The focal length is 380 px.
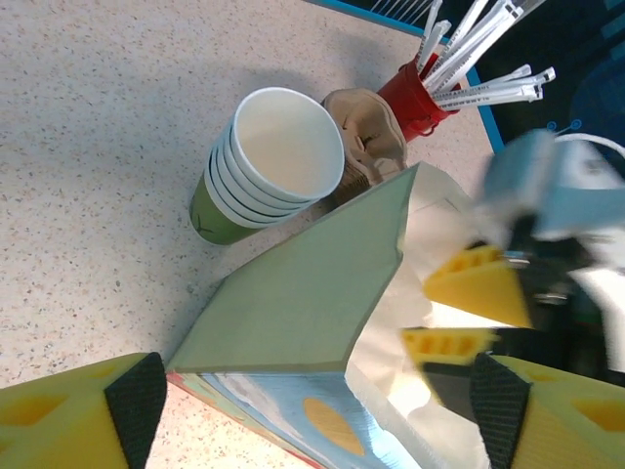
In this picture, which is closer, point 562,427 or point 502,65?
point 562,427

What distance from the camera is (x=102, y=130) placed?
371mm

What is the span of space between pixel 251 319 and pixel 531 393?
0.171 meters

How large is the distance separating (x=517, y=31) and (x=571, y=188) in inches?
33.41

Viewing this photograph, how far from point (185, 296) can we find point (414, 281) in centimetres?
23.1

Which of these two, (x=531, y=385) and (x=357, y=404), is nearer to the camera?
(x=531, y=385)

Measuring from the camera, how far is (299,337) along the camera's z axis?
159 millimetres

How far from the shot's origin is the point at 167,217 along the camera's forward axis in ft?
1.247

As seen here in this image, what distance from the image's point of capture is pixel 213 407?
1.143 feet

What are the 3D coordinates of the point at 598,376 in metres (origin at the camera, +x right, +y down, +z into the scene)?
(0.103, 0.052, 0.136)

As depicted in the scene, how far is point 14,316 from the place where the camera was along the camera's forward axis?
0.293m

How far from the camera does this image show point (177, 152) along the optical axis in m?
0.406

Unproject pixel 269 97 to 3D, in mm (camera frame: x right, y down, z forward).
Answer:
(-31, -98, 273)

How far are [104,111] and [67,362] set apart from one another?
0.239m

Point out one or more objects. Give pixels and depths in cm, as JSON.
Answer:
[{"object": "brown moulded-pulp carrier", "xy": [366, 137], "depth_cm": 47.2}]

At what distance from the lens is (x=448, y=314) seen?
246 mm

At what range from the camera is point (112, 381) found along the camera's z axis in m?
0.073

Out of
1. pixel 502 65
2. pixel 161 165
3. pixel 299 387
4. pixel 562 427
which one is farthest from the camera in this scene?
pixel 502 65
